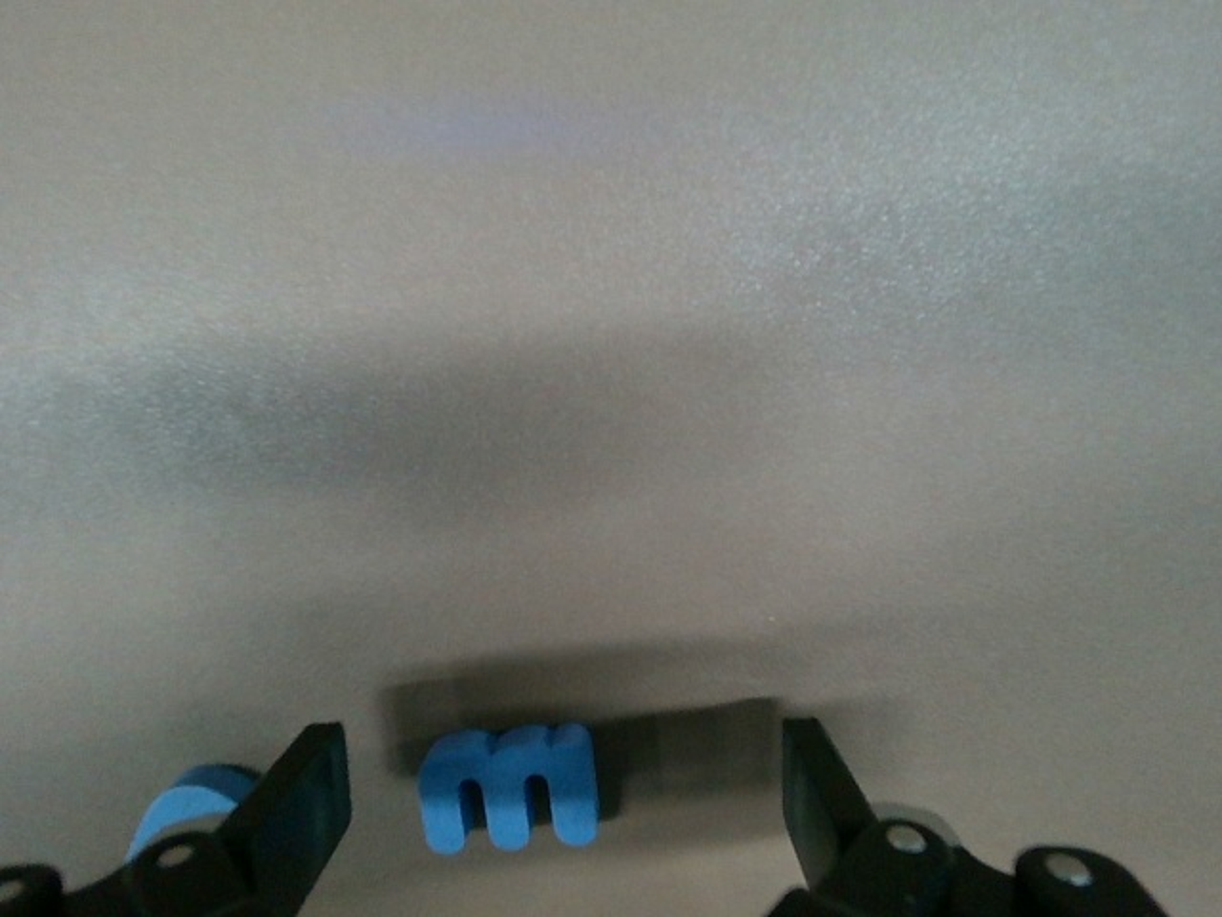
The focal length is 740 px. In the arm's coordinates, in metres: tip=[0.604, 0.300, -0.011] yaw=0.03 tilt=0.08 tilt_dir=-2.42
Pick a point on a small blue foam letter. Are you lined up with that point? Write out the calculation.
Small blue foam letter: at (508, 784)
Going straight down, the gripper lands at: (566, 730)
Error right in the picture ≈ -0.010 m
Error up in the picture ≈ -0.003 m
Picture right, in the arm's axes = (cos(yaw), sin(yaw)) = (cos(0.03), sin(0.03)) = (1.000, 0.030)
Picture up, in the arm's axes = (-sin(yaw), cos(yaw)) = (-0.030, 1.000)
Move = error right × picture right + error up × picture up = -0.010 × (1.000, 0.030) + (-0.003) × (-0.030, 1.000) = (-0.010, -0.003) m
Goal = tip + move = (0.604, 0.300) + (-0.010, -0.003) = (0.594, 0.297) m
Length of the move = √((-0.010)² + (-0.003)²) = 0.010 m
Lined up (within 0.02 m)? 0.010 < 0.02, so yes
